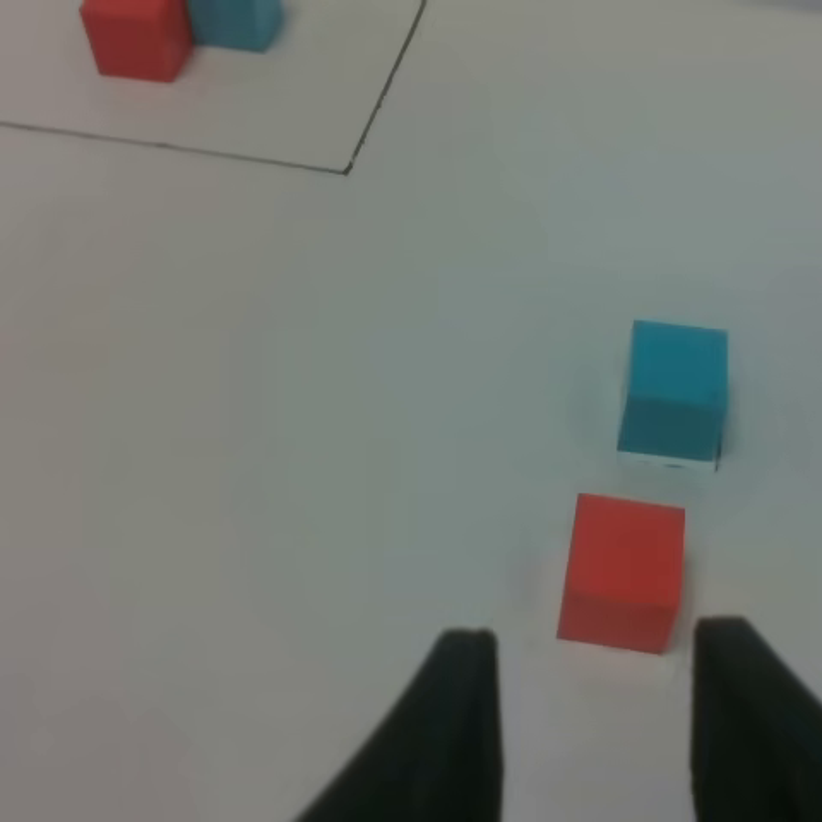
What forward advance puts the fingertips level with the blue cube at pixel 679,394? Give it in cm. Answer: 27.3
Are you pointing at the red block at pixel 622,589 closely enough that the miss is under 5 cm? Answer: No.
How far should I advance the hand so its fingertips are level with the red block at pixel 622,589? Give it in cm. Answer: 19.5
